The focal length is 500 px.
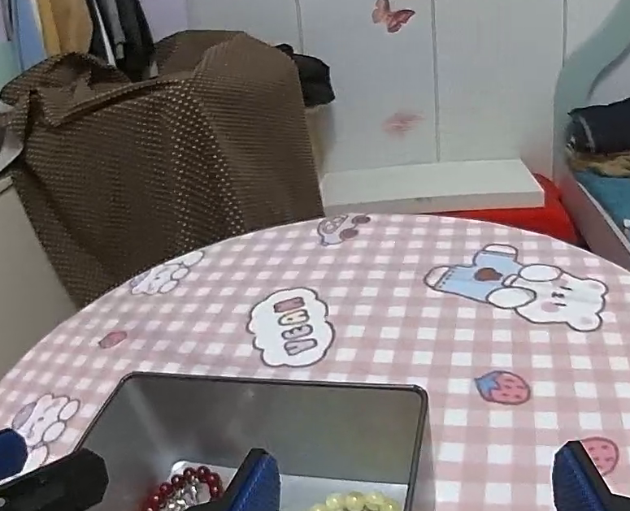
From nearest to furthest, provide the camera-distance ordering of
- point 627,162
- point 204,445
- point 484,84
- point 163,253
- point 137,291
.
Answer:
point 204,445
point 137,291
point 163,253
point 627,162
point 484,84

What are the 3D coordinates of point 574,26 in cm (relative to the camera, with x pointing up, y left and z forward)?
(74.2, -74.6, 128.9)

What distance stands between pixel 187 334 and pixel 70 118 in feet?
2.384

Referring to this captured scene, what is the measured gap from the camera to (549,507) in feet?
0.615

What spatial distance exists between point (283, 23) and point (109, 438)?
1.478 meters

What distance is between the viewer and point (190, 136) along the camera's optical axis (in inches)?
33.14

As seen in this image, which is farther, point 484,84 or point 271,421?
point 484,84

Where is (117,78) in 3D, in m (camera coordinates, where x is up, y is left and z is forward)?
(0.477, 0.533, 1.208)

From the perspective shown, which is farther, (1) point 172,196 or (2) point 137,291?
(1) point 172,196

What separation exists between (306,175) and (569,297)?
97.0 cm

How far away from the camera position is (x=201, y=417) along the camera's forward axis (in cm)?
22.8

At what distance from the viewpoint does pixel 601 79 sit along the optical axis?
52.46 inches

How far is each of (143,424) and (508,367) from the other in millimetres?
207

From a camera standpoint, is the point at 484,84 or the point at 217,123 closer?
the point at 217,123

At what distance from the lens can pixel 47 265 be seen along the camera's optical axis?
3.372ft

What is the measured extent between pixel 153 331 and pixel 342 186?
3.885 ft

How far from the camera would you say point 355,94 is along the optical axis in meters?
1.526

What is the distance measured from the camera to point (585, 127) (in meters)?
1.216

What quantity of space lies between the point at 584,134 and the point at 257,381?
1.332 m

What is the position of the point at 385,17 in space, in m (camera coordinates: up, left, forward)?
(0.728, -0.182, 1.400)

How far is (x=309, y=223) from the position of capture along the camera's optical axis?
0.502m

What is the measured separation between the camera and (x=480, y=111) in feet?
4.869

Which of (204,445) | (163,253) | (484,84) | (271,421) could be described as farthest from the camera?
(484,84)
